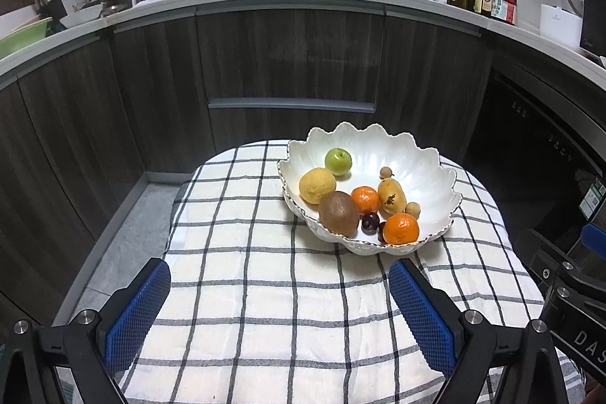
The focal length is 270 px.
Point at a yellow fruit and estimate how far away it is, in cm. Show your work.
Pixel: (317, 185)
Endpoints: (301, 197), (331, 173)
Size in pixels = √((331 − 301)² + (197 − 173)²) = 38 px
Actual size ≈ 5.8 cm
Distance from the camera = focal length × actual size / size in pixels = 270 × 5.8 / 38 = 41.2 cm
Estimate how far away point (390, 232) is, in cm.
31.5
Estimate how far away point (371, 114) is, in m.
0.886
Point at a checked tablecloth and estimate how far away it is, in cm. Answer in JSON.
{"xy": [274, 303], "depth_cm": 30.3}
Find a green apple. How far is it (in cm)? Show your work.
Pixel: (338, 161)
Endpoints: (327, 151), (350, 172)
Size in pixels = √((350 − 327)² + (172 − 151)²) = 31 px
Actual size ≈ 5.3 cm
Distance from the camera = focal length × actual size / size in pixels = 270 × 5.3 / 31 = 46.2 cm
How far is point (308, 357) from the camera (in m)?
0.247
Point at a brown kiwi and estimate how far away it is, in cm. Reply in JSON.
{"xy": [338, 211], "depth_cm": 35.0}
